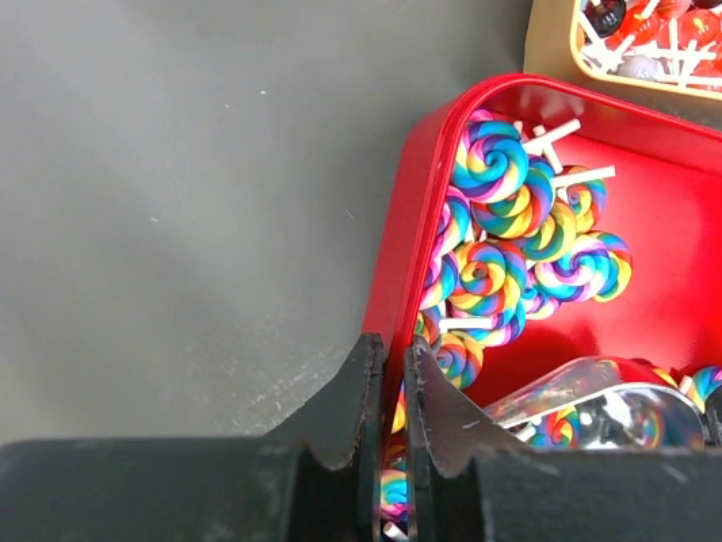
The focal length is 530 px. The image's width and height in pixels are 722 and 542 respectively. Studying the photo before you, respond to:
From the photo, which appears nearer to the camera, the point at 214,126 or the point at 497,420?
the point at 497,420

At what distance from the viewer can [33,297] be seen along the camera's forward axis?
0.739 ft

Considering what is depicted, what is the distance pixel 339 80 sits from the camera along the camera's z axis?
0.21m

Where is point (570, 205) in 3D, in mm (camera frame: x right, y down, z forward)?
(77, -24, 190)

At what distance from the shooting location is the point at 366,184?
21.8 centimetres

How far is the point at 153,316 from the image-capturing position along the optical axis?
22.6 cm

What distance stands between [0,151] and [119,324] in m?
0.08

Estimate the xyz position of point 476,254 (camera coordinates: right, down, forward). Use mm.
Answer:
(40, -6, 184)

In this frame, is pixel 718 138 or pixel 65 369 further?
pixel 65 369

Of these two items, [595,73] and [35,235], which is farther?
[35,235]

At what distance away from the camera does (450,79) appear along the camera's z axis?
0.697ft

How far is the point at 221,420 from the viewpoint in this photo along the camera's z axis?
0.23m

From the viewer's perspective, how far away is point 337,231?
22.0cm

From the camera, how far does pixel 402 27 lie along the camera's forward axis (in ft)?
0.69

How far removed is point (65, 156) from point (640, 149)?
8.88 inches

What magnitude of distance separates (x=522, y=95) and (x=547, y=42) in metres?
0.03

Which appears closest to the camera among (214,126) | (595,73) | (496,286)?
(595,73)

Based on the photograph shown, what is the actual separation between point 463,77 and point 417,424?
0.548 feet

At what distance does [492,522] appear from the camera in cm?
3.0

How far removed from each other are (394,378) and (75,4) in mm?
200

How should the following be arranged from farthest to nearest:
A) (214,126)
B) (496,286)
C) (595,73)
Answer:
(214,126) > (496,286) > (595,73)

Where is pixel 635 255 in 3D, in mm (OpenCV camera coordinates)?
(112, -6, 208)

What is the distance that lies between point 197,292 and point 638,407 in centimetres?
17.2
